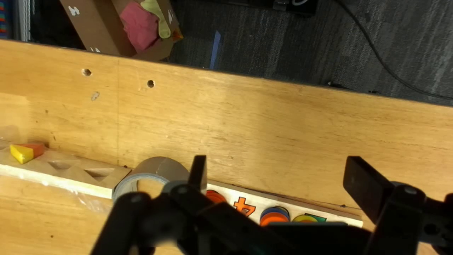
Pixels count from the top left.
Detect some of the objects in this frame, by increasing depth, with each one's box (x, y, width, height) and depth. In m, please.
brown tape roll: [113, 157, 76, 44]; 0.293 m
yellow wooden block: [10, 144, 24, 20]; 0.311 m
wooden number puzzle board: [207, 181, 156, 46]; 0.331 m
cardboard box: [60, 0, 122, 61]; 0.984 m
pink cloth: [120, 2, 39, 51]; 1.115 m

